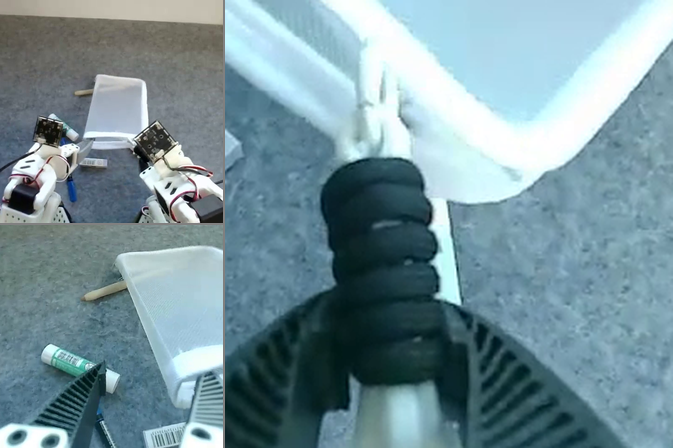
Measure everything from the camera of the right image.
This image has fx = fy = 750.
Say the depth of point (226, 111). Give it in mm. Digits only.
249
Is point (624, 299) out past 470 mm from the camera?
no
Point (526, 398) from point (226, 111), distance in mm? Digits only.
179
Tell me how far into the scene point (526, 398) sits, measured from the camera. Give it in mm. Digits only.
102
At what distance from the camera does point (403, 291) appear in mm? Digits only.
118
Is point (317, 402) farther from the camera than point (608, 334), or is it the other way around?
point (608, 334)
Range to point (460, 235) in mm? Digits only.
261
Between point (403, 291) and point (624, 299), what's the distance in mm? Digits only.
168
